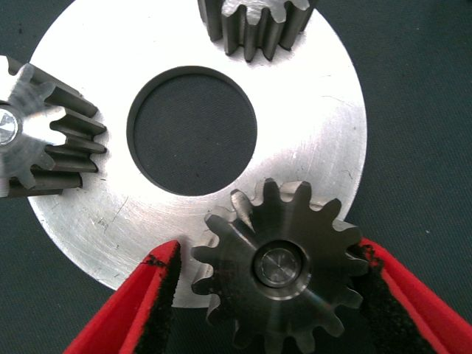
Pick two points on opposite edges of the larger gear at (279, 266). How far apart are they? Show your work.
True size ≈ 4.7 cm
Edge pixels: (202, 266), (366, 266)
Size in the image = 366 - 202 = 164 px
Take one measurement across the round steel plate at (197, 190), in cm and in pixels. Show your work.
True size ≈ 11.4 cm
Edge pixels: (195, 307), (200, 19)
Size in the image = sqrt((200 - 195)^2 + (307 - 19)^2) = 288 px
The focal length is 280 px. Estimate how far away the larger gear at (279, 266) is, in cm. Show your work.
Distance from the camera = focal length * true size / size in the image = 280 * 4.7 / 164 = 8.0 cm
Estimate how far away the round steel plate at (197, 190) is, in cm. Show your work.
Distance from the camera = focal length * true size / size in the image = 280 * 11.4 / 288 = 11.1 cm
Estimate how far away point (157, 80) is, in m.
0.114
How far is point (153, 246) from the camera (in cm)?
11.1
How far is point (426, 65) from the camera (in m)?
0.122
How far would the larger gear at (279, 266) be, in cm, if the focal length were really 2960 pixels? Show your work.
Distance from the camera = focal length * true size / size in the image = 2960 * 4.7 / 164 = 84.8 cm
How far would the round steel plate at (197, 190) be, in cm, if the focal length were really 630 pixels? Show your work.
Distance from the camera = focal length * true size / size in the image = 630 * 11.4 / 288 = 24.9 cm
